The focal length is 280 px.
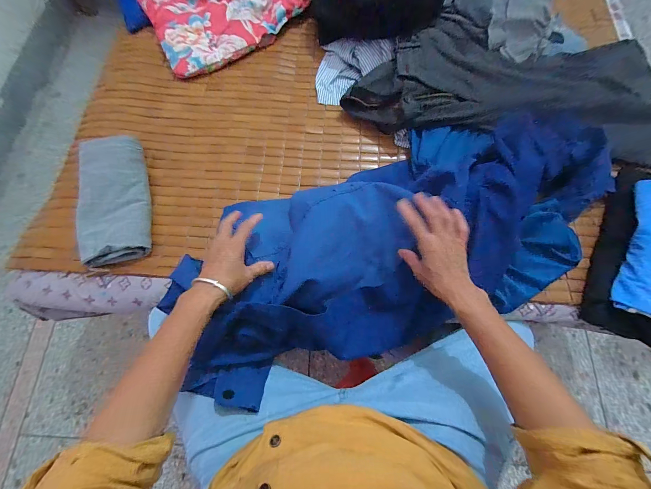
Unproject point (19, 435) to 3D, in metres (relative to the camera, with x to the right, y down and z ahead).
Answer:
(-0.943, 0.587, 0.859)

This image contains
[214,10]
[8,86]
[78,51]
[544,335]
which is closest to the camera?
[214,10]

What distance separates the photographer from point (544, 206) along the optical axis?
1.679 feet

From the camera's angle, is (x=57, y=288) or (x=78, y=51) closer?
(x=57, y=288)

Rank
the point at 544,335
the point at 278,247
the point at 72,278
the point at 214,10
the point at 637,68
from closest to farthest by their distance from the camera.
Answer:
the point at 278,247, the point at 72,278, the point at 637,68, the point at 214,10, the point at 544,335

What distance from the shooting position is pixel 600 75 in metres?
0.59

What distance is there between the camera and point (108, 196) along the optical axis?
51.4 cm

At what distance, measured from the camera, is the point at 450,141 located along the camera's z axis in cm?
55.7

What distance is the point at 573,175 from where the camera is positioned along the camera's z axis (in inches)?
19.67

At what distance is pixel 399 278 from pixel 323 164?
0.30 meters

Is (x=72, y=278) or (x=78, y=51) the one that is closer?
(x=72, y=278)

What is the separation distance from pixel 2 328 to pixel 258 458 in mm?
1254

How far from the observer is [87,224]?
1.626 feet

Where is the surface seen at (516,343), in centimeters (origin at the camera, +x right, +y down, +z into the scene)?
(22.8, 11.8, 33.3)

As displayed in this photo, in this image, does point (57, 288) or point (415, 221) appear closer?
point (415, 221)

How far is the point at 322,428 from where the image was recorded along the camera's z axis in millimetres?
321

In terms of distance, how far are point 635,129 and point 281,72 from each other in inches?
31.11

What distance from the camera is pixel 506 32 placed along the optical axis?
0.60 metres

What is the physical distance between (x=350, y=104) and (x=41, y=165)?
143.5cm

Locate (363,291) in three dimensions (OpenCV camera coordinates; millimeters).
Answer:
(64, 79, 465)

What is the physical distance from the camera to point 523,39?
1.963 feet

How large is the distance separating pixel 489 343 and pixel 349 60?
2.135 ft

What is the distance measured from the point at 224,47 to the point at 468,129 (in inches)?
23.49
